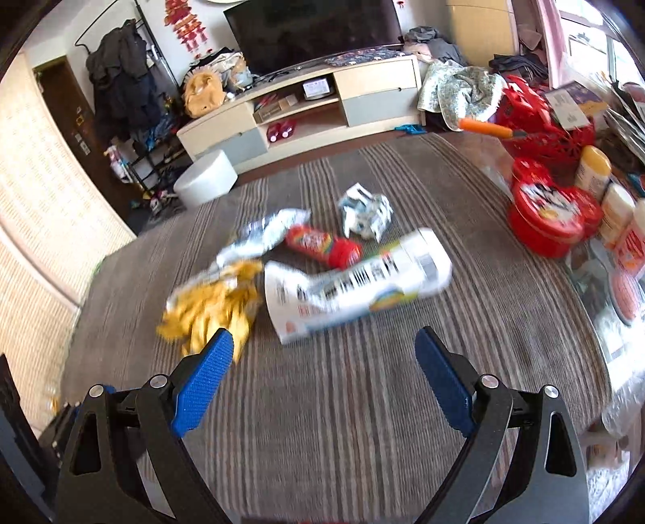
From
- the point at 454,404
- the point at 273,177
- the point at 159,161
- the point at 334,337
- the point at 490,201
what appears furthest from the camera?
the point at 159,161

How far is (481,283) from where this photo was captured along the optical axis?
20.9 centimetres

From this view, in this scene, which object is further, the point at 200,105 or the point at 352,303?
the point at 200,105

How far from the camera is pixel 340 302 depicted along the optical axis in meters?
0.193

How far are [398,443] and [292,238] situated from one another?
241 millimetres

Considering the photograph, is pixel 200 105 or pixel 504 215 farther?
pixel 200 105

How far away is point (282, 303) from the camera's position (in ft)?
0.670

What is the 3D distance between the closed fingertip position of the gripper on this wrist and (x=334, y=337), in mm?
101

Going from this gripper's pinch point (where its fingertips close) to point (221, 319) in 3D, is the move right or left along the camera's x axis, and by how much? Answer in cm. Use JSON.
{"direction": "left", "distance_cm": 10.0}

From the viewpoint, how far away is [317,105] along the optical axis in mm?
1200

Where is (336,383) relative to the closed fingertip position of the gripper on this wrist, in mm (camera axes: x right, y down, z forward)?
(11, 66, 67)

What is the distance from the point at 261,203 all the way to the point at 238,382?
292 millimetres

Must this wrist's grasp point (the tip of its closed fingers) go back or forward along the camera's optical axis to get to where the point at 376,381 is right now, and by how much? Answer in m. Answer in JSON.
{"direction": "forward", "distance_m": 0.058}

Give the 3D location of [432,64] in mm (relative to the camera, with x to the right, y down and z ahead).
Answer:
(658, -1195, 1004)

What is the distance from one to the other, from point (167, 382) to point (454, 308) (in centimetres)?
22.4

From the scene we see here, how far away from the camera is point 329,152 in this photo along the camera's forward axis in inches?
51.29

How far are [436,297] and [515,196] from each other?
15.8 centimetres

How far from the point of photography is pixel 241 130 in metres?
1.247

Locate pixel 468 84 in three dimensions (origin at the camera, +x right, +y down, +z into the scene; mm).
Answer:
(843, -1038, 951)

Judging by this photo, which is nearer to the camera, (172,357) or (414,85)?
(172,357)

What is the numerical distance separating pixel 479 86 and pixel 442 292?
1456 millimetres

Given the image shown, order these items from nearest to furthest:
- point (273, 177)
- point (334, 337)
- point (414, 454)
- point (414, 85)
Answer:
1. point (414, 454)
2. point (334, 337)
3. point (273, 177)
4. point (414, 85)

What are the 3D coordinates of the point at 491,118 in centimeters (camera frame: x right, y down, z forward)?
(95.7, -82.6, 97.6)

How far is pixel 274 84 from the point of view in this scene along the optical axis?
110.8cm

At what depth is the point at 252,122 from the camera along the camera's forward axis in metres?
1.222

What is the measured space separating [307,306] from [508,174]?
0.352m

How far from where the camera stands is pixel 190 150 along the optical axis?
1.274 meters
